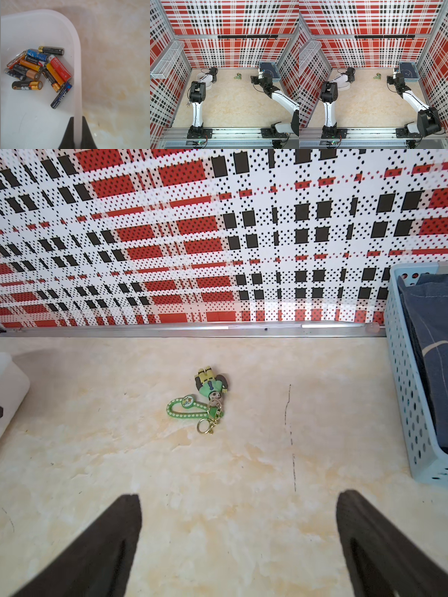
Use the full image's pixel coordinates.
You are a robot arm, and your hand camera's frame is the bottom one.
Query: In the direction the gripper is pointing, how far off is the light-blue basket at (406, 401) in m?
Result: About 0.20 metres, forward only.
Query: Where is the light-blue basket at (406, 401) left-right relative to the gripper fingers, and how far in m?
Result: About 0.21 metres right.
